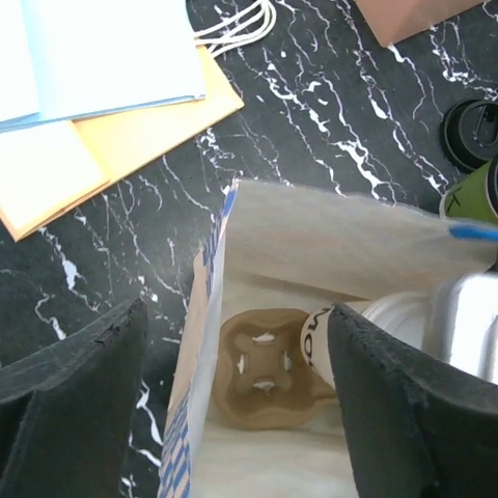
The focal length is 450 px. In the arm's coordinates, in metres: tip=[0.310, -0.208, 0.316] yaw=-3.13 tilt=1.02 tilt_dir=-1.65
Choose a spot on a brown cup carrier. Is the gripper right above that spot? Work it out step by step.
Brown cup carrier: at (271, 393)
Where the gripper would land: (197, 312)
Gap right in the picture ≈ 0.073 m
Gap up in the picture ≈ -0.079 m
Picture right, in the arm's axes = (cos(yaw), sin(yaw)) = (cos(-3.13), sin(-3.13)) = (-1.000, -0.012)
Picture up, in the arm's axes = (-sin(yaw), cos(yaw)) = (0.012, -1.000)
Move = gap right × picture right + gap up × picture up = 0.073 × (-1.000, -0.012) + (-0.079) × (0.012, -1.000) = (-0.074, 0.078) m
New position = tip + move = (0.310, -0.208) + (-0.074, 0.078) = (0.236, -0.130) m
Distance to move = √((-0.074)² + 0.078²) = 0.108 m
Lined up (within 0.02 m)? 0.108 ≥ 0.02, so no
